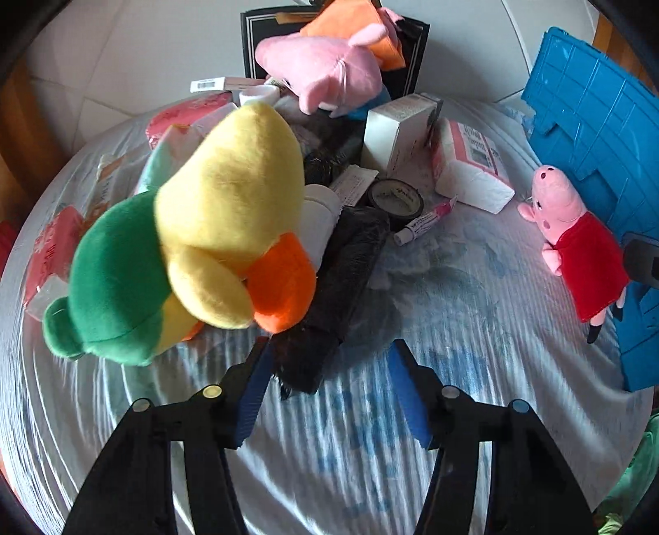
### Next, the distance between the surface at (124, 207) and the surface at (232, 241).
About 6.4 cm apart.

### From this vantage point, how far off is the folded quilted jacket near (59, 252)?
No folded quilted jacket in view, so I can't say.

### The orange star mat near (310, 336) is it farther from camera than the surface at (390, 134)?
The camera can't see the orange star mat from here.

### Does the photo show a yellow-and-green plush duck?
yes

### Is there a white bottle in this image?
yes

